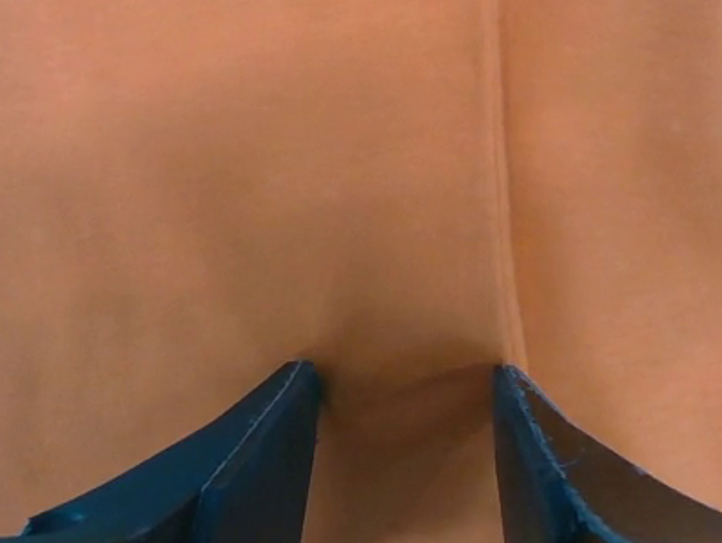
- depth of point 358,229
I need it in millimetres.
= 140
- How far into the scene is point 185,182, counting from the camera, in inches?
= 5.4
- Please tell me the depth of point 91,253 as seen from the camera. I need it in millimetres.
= 139
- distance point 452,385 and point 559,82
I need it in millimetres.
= 66
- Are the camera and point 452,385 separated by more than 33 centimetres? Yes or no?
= no
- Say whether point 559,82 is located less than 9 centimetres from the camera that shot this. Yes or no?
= no
